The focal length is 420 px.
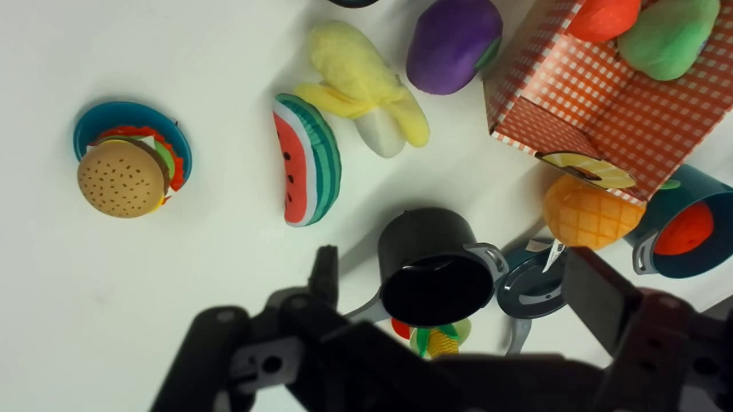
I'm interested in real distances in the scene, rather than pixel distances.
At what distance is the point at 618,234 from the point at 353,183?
27.4 cm

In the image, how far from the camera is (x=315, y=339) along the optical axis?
0.098 meters

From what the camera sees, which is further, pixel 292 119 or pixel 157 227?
pixel 157 227

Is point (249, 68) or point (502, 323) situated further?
point (502, 323)

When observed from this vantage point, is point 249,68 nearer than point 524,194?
Yes

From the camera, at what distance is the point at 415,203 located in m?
0.472

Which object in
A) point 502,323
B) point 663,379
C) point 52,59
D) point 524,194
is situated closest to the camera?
point 663,379

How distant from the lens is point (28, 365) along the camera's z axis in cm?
51.5

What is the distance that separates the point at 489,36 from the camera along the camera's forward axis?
1.075 ft

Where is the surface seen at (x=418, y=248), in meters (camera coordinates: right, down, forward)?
(0.049, 0.040, 0.404)

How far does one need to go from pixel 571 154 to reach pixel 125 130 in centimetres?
36.7

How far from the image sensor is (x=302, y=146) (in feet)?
1.221

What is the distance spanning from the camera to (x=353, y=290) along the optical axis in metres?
0.526

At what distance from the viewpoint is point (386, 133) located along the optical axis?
360 millimetres

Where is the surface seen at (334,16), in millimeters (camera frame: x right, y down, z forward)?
(-28, -162, 357)

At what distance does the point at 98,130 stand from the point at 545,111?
0.418m

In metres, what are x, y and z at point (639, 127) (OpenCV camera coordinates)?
(0.260, -0.076, 0.402)

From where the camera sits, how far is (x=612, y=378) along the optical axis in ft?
0.258

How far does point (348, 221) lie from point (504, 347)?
356 millimetres

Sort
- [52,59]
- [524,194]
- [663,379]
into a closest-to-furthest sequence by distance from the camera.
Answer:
[663,379]
[52,59]
[524,194]

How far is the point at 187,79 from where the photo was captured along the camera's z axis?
0.366 meters

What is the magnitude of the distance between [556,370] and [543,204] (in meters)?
0.404

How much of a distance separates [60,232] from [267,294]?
22.2 cm
